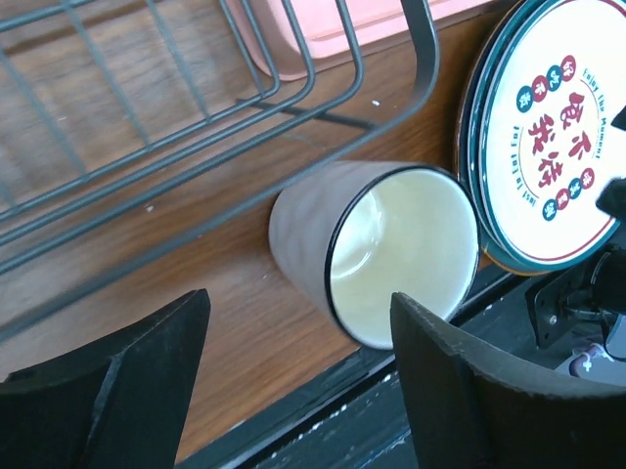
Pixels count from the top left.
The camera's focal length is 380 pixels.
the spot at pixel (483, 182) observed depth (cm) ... 24.8
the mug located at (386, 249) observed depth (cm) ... 24.3
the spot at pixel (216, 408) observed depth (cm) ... 24.5
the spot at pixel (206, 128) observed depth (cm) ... 20.4
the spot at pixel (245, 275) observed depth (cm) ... 23.2
